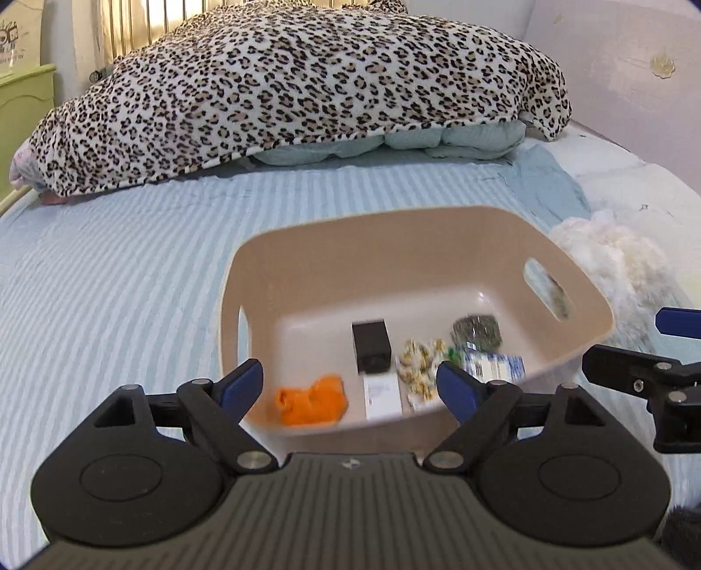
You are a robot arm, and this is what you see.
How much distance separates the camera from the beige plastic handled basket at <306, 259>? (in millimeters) ~321 mm
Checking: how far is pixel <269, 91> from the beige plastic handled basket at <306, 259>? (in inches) ~17.3 in
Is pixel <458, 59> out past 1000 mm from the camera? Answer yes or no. No
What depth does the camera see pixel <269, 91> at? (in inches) ~21.7 in
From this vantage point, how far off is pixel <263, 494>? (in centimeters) ~5.0 cm
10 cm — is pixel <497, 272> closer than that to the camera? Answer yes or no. No
